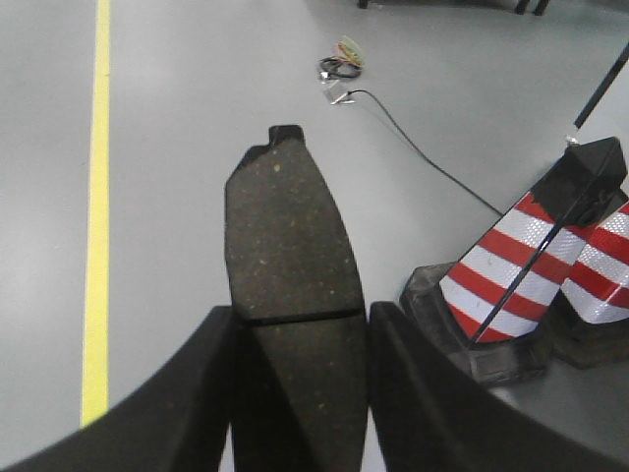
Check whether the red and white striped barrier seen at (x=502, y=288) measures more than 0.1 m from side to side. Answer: yes
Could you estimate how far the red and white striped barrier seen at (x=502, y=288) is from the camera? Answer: approx. 1.125 m
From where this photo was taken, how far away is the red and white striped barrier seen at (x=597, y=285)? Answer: approx. 1.301 m
